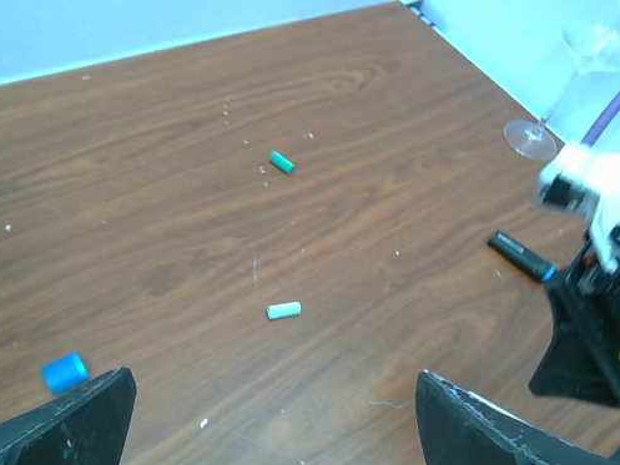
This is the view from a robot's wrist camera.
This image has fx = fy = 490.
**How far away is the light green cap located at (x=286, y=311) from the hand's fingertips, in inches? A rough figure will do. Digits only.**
13

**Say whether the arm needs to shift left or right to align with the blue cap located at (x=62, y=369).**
left

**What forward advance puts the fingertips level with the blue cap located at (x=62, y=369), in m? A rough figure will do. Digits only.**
0.14

